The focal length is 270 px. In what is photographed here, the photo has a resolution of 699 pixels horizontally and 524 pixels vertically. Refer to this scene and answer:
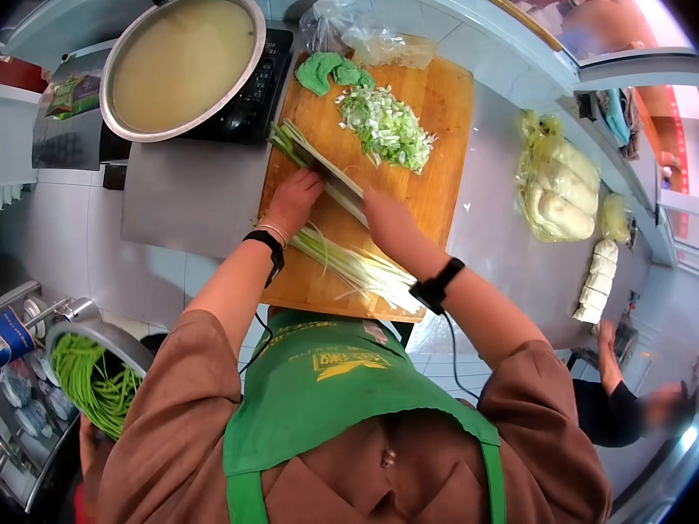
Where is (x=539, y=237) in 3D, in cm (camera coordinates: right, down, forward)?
(61.4, -8.0, 70.9)

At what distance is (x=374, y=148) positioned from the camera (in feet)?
1.734

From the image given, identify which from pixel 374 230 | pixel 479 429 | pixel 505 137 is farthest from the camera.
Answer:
pixel 505 137

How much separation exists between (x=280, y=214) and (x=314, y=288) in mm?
195

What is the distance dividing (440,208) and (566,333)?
39.78 inches

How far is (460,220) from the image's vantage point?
26.28 inches

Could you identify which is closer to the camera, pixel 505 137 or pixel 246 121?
pixel 246 121

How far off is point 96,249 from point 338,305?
1.536 m

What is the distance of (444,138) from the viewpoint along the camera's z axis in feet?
1.815

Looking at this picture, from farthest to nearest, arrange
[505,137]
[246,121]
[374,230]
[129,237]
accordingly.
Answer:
[505,137] → [129,237] → [246,121] → [374,230]

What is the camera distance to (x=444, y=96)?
0.526 metres

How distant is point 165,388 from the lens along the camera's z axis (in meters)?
0.179

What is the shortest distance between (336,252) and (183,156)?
42.8 centimetres

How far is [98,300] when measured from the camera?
43.76 inches

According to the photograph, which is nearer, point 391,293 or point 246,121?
point 246,121

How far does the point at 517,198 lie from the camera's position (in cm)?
67.2

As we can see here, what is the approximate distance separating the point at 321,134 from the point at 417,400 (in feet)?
1.651

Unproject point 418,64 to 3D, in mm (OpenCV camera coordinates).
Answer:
(163, -451, 479)

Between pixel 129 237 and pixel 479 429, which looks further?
pixel 129 237

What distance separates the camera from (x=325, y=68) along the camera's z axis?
0.439 metres

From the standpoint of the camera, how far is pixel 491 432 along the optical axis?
0.177 m

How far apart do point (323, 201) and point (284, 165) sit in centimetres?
10.9

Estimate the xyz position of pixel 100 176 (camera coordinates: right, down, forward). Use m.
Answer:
(-1.424, -0.496, 0.975)
